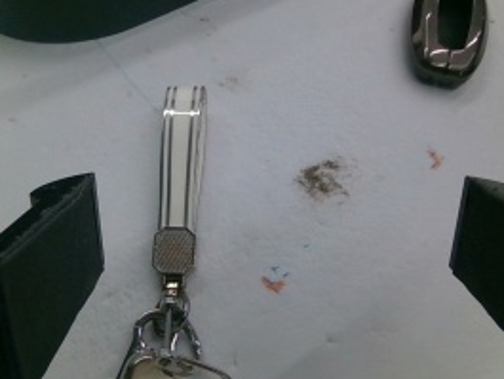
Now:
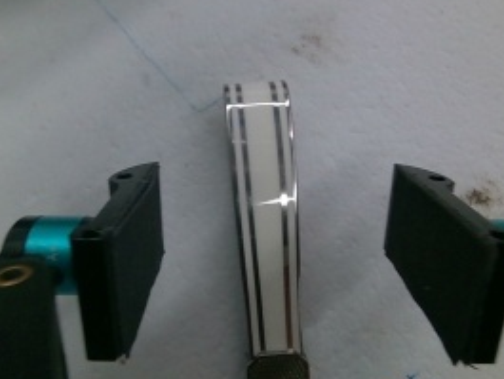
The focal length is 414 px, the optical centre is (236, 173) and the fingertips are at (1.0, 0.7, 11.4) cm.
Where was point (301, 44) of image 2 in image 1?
[225, 82]
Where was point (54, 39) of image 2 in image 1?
[80, 73]
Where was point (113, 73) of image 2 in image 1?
[110, 90]
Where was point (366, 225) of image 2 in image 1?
[252, 175]
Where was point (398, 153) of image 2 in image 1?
[279, 138]
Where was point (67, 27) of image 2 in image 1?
[89, 68]
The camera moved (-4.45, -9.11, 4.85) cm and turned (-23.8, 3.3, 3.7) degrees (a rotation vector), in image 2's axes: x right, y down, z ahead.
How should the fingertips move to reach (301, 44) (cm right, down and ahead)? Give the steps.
In image 1: (225, 82)
Lens distortion: small
With the camera's turn undone = (225, 82) rotated by (23.8, -3.3, -3.7) degrees = (182, -129)
Shift in y = -129 - 44 = -173 px
Pixels from centre = -129 - 173 = -302 px
Depth = (focal length · move down - pixels from centre · move ahead) / shift = (414 · (-9.11) - (-302) · 4.85) / (-173) = (-3771.54 - (-1464.7)) / (-173) = -2306.84 / (-173) = 13.3 cm
Right of the camera = (x - centre x) · depth / focal length = (301 - 236) · 13.3 / 414 = 2.1 cm
Down from the camera = (y - centre y) · depth / focal length = (44 - 173) · 13.3 / 414 = -4.1 cm
From the fingertips = (right, down, depth) - fingertips = (2.1, -4.1, 13.3) - (1.0, 0.7, 11.4) = (1.1, -4.8, 1.9) cm
If I closed now, would that point be between the fingertips? no
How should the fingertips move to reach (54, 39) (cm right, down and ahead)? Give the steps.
In image 1: (80, 73)
Lens distortion: small
With the camera's turn undone = (80, 73) rotated by (23.8, -3.3, -3.7) degrees = (-1, -134)
Shift in y = -134 - 39 = -173 px
Pixels from centre = -134 - 173 = -307 px
Depth = (focal length · move down - pixels from centre · move ahead) / shift = (414 · (-9.11) - (-307) · 4.85) / (-173) = (-3771.54 - (-1488.95)) / (-173) = -2282.59 / (-173) = 13.2 cm
Right of the camera = (x - centre x) · depth / focal length = (54 - 236) · 13.2 / 414 = -5.8 cm
Down from the camera = (y - centre y) · depth / focal length = (39 - 173) · 13.2 / 414 = -4.3 cm
From the fingertips = (right, down, depth) - fingertips = (-5.8, -4.3, 13.2) - (1.0, 0.7, 11.4) = (-6.8, -5.0, 1.8) cm
If I closed now, would that point be between the fingertips? no
